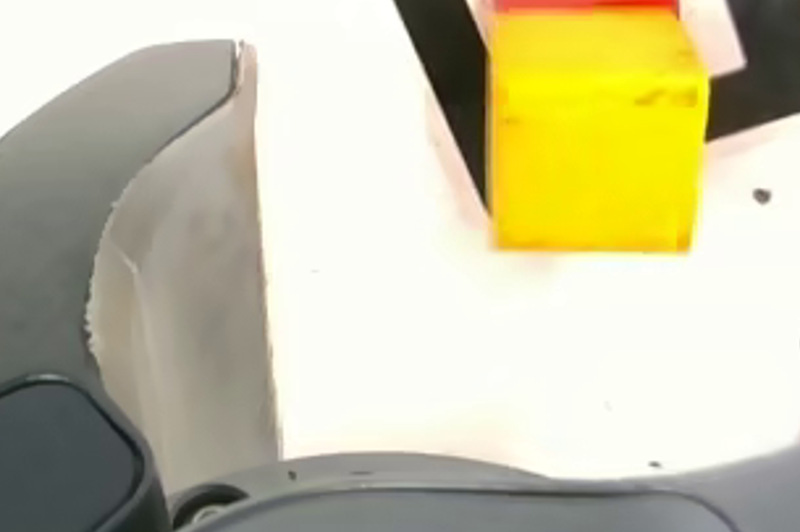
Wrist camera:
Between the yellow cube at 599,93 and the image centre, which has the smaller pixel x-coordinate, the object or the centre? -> the centre
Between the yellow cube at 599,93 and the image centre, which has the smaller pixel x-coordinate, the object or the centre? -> the centre
